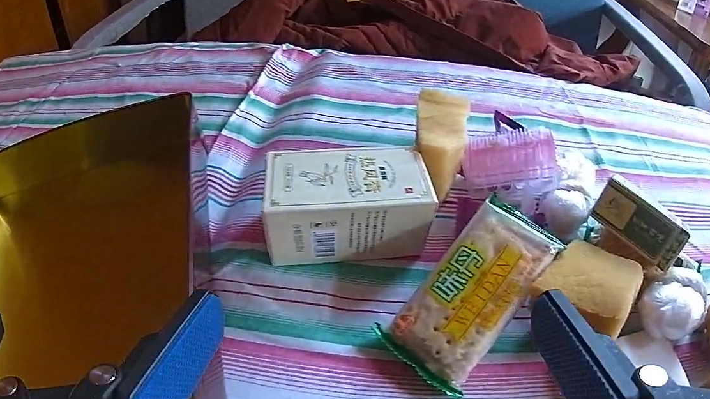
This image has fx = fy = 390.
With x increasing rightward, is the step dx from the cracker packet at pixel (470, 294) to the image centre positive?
no
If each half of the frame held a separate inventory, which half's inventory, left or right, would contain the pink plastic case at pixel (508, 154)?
right
